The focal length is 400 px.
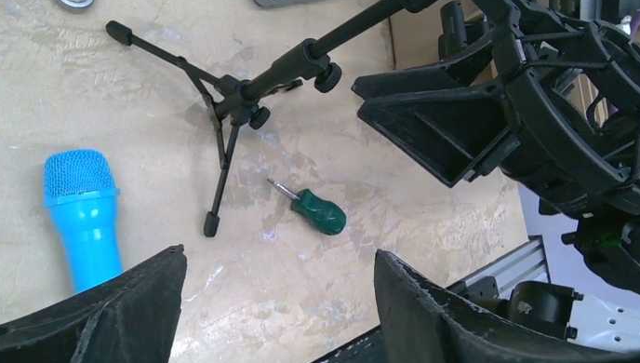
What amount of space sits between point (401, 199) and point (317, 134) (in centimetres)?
15.7

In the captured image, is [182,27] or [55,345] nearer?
[55,345]

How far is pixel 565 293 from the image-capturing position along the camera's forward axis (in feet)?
1.55

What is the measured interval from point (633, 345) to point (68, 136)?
560mm

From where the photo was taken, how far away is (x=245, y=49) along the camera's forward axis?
41.9 centimetres

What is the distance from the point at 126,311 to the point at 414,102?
0.22 m

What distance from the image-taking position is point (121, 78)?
0.33 metres

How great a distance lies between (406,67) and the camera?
0.55m

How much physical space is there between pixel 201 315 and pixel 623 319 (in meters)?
0.43

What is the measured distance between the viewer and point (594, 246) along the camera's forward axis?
313mm

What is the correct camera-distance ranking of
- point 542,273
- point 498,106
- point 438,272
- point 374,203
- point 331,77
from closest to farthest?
1. point 498,106
2. point 331,77
3. point 374,203
4. point 438,272
5. point 542,273

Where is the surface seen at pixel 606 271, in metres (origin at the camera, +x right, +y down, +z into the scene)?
(0.222, 0.070, 0.315)

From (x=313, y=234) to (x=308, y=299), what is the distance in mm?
70

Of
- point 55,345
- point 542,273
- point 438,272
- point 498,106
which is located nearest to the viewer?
point 55,345

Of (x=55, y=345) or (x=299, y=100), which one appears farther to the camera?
(x=299, y=100)

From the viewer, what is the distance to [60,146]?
0.30 metres

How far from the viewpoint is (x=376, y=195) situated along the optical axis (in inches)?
20.17

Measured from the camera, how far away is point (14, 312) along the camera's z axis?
0.861 ft

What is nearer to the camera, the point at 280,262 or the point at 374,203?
the point at 280,262

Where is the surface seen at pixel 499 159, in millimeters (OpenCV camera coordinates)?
(120, -15, 275)

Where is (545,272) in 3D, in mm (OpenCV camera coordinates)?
(430, 173, 773)

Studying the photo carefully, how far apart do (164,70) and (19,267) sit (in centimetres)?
19.8

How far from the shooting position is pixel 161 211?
1.109ft
